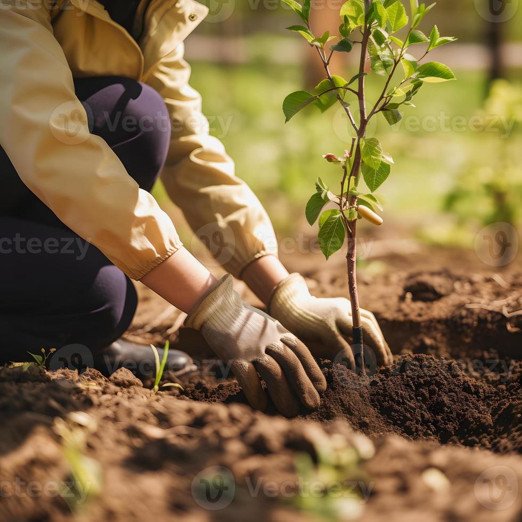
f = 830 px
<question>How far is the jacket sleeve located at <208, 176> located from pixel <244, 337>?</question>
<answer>approximately 1.1 feet</answer>
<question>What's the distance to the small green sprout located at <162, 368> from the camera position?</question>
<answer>approximately 3.9 feet</answer>
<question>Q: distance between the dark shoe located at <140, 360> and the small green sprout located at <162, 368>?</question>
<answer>approximately 0.4 feet</answer>
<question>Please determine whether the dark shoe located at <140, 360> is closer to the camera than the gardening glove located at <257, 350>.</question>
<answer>nope</answer>
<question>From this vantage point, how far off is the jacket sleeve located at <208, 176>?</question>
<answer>approximately 4.3 feet</answer>
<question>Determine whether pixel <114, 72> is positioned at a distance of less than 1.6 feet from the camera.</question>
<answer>nope</answer>
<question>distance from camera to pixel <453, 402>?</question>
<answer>approximately 3.7 feet</answer>
